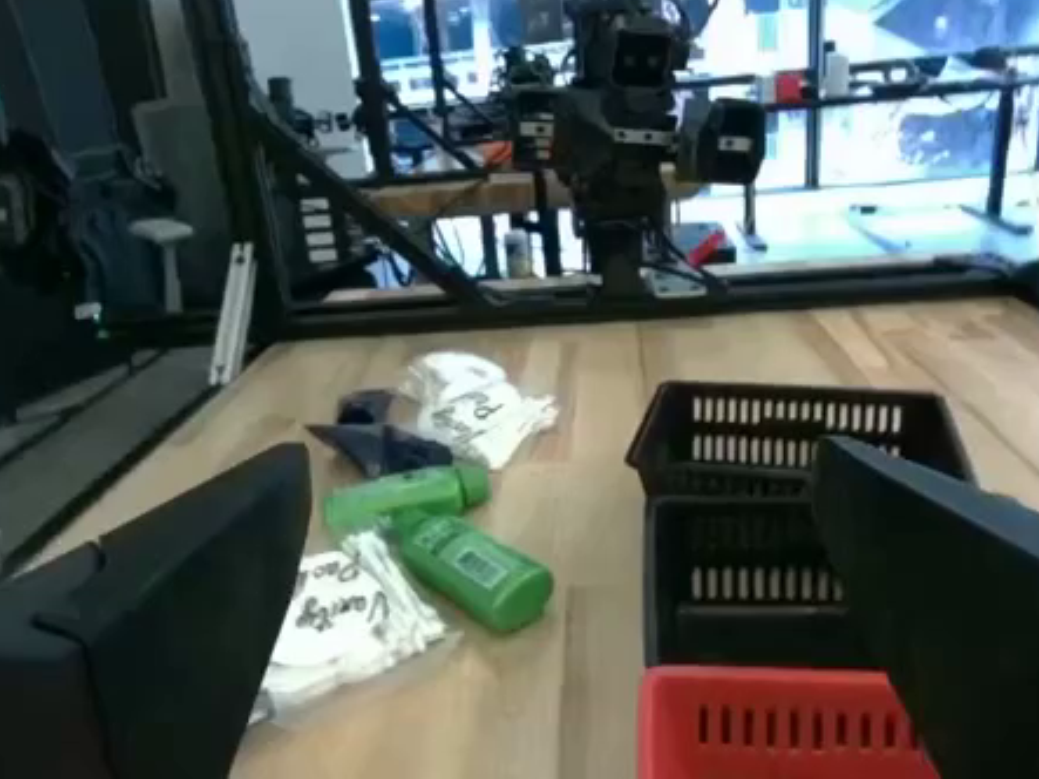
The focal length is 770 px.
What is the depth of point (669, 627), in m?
0.324
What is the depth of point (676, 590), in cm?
34.6
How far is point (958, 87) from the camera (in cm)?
405.9
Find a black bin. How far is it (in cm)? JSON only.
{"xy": [728, 437], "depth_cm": 45.0}
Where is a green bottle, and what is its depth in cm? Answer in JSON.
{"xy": [467, 566], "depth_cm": 36.3}
